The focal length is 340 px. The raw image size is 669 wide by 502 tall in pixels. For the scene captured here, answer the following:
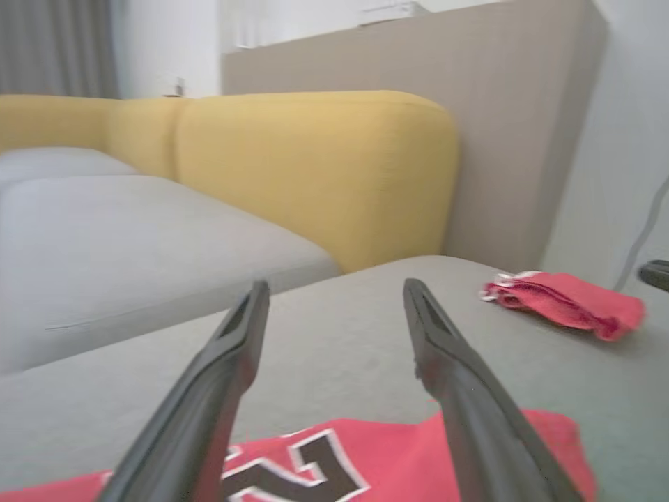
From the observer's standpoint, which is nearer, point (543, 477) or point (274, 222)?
point (543, 477)

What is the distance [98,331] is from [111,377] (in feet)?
0.630

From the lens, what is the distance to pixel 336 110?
76.4cm

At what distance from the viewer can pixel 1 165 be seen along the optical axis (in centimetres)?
150.9

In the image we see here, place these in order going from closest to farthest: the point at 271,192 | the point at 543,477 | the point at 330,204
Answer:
the point at 543,477
the point at 330,204
the point at 271,192

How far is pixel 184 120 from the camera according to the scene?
1361mm

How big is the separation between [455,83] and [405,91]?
0.149 metres

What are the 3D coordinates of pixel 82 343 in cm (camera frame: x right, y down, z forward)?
(-31.6, 11.6, 41.4)

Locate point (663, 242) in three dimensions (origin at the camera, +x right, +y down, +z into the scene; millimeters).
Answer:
(797, -21, 793)

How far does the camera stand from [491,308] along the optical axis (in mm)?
444

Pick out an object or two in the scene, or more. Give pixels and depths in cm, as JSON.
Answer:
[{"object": "yellow backrest", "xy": [307, 161], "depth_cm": 83.1}, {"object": "jersey", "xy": [335, 460], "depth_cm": 19.4}]

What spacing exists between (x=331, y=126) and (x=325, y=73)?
528 mm

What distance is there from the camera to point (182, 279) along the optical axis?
20.76 inches

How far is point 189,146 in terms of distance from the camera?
1.357 m

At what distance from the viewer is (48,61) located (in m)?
2.661

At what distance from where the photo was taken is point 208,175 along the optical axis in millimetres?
1259

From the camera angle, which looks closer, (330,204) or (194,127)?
(330,204)

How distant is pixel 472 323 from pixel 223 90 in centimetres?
172.0
